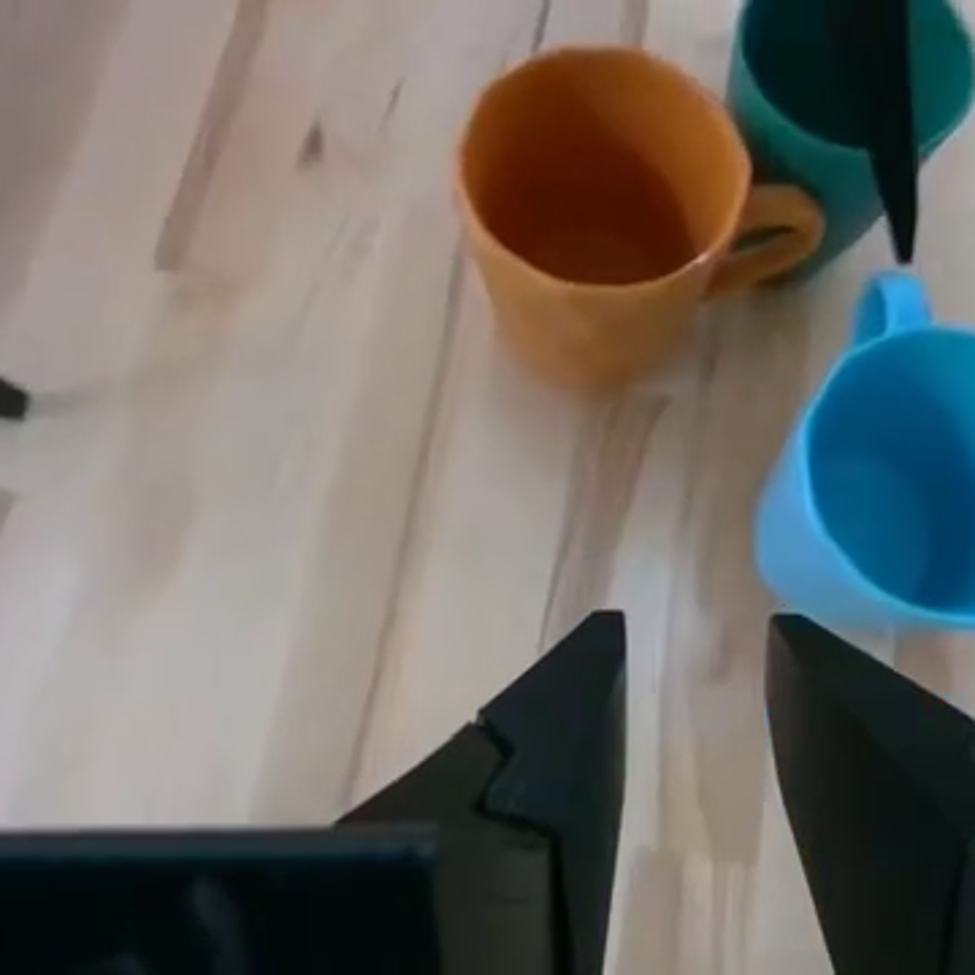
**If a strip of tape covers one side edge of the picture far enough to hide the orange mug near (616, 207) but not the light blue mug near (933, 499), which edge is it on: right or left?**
left

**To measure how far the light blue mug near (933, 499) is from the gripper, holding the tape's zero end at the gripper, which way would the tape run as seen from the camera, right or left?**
right

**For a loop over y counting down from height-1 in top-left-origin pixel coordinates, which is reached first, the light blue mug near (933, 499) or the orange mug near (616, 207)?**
the light blue mug

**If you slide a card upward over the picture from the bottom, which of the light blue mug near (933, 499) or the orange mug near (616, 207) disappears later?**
the orange mug

